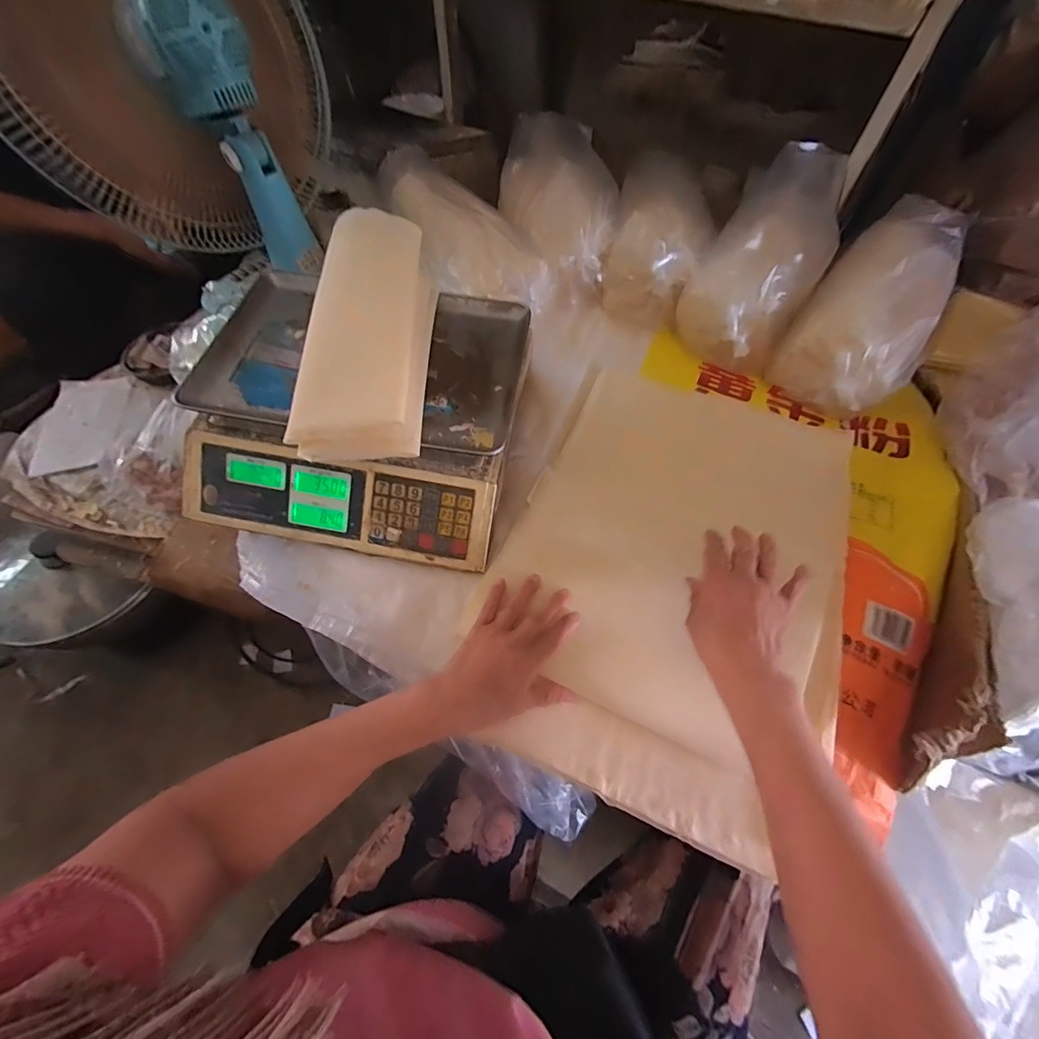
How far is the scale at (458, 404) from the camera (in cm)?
51.1
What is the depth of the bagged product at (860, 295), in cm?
57.6
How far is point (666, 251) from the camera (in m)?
0.595
